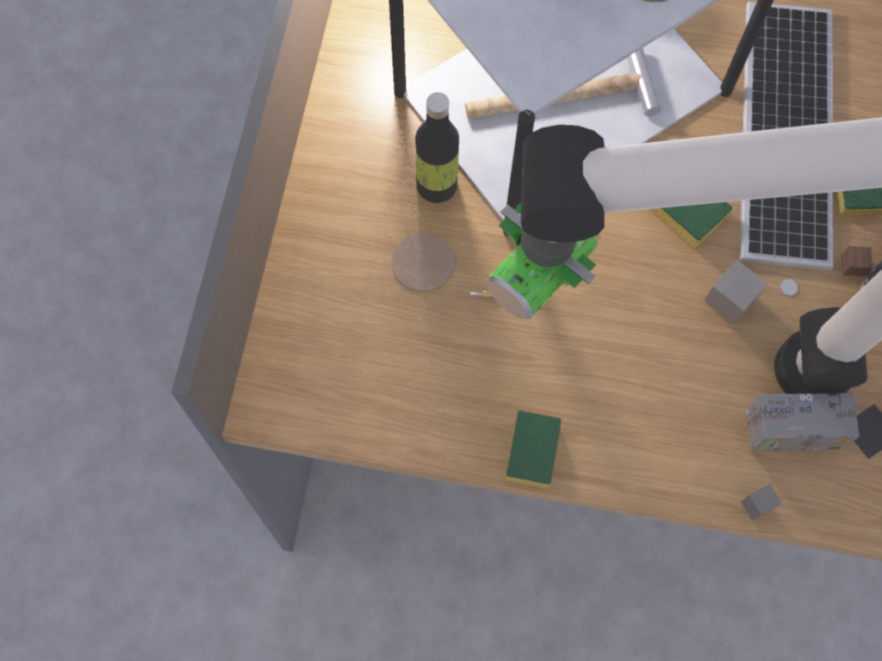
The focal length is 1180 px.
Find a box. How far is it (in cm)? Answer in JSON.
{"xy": [802, 422], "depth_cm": 153.5}
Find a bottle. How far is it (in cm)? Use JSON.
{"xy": [437, 151], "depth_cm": 157.9}
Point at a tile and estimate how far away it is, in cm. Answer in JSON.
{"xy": [870, 431], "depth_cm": 160.2}
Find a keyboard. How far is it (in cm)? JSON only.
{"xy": [785, 100], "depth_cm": 176.0}
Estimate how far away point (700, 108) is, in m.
1.773
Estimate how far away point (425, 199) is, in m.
1.715
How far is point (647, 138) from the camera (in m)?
1.744
